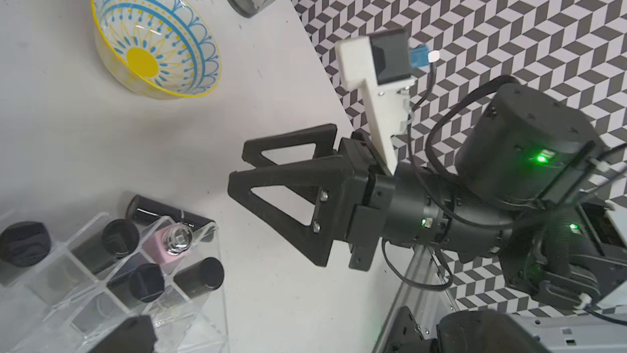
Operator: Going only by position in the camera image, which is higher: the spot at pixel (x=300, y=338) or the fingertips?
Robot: the fingertips
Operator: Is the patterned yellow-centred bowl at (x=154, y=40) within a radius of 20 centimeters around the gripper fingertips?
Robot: no
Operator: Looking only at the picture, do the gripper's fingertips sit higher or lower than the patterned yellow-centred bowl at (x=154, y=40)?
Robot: lower
